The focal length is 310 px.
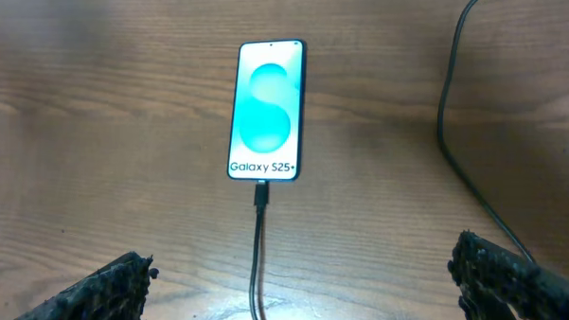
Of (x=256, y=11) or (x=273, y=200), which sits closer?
(x=273, y=200)

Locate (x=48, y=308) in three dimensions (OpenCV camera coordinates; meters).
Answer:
(-0.050, 0.031, 0.065)

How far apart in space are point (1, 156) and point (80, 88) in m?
0.129

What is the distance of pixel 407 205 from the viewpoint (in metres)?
0.292

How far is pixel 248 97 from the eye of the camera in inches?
13.25

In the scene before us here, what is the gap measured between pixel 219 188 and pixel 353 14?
0.247 meters

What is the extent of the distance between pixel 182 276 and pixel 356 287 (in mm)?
174

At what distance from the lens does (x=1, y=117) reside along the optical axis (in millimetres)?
401

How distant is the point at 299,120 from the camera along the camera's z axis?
1.060ft

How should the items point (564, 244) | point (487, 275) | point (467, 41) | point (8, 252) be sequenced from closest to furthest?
point (487, 275) → point (564, 244) → point (467, 41) → point (8, 252)

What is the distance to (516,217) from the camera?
274 millimetres

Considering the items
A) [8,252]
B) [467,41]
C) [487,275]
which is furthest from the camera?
[8,252]

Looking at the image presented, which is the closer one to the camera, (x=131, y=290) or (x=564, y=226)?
(x=131, y=290)

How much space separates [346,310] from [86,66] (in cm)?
42.3

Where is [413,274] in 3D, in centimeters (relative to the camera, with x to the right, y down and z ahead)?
(11.8, 10.4, 27.8)

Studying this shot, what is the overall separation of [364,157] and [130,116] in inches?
10.88

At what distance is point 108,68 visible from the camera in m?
0.390

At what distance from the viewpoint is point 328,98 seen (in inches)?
13.01

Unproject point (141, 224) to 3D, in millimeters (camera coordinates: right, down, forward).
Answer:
(-155, 70, 334)

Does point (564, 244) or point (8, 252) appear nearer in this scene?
point (564, 244)

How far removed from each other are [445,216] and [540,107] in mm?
142

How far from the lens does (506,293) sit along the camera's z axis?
71 mm

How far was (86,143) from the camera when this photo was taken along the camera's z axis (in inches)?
14.56
